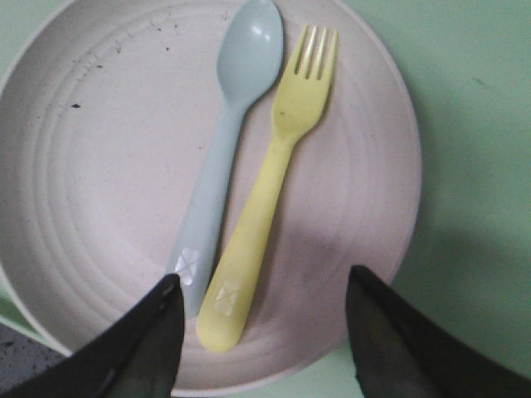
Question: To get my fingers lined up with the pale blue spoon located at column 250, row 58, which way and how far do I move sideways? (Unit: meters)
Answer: 0.010 to the left

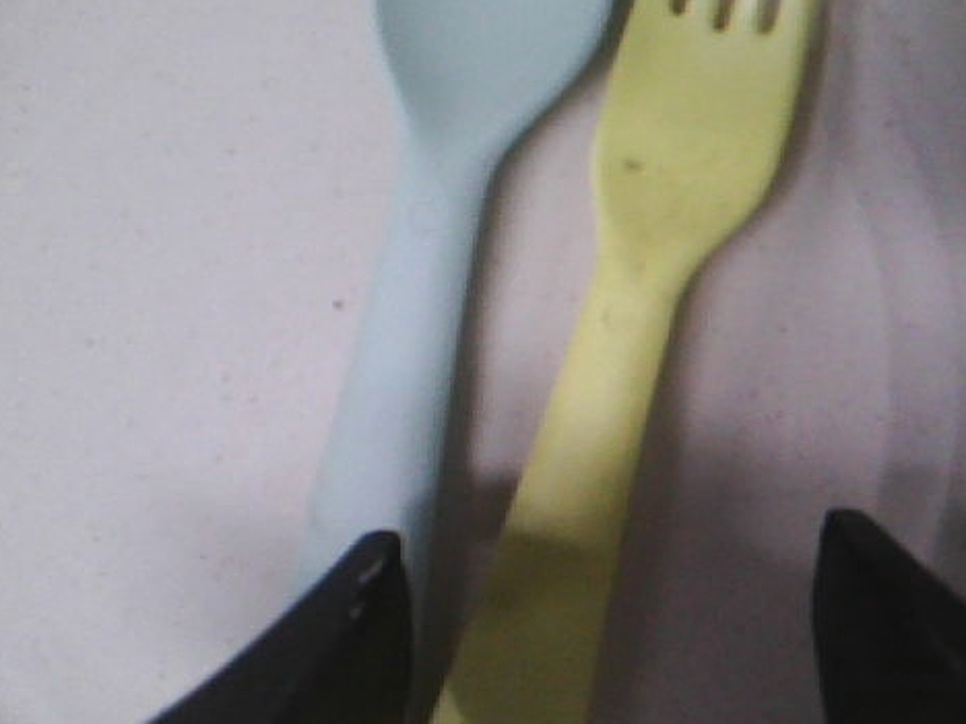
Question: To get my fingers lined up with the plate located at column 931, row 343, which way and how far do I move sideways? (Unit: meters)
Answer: 0.039 to the right

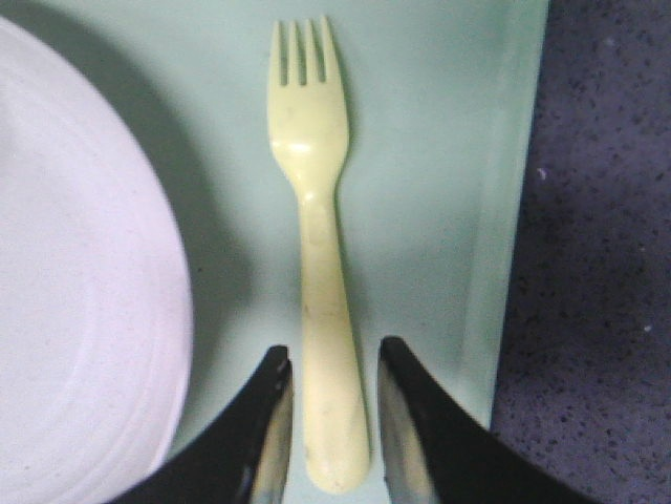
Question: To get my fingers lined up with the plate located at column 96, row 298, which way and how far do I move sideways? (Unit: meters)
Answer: 0.084 to the left

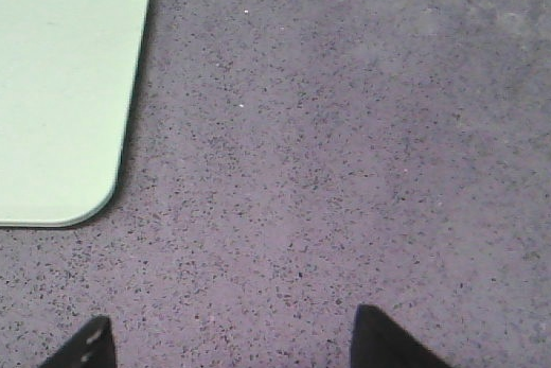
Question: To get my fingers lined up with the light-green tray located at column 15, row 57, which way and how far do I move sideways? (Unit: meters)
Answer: 0.175 to the left

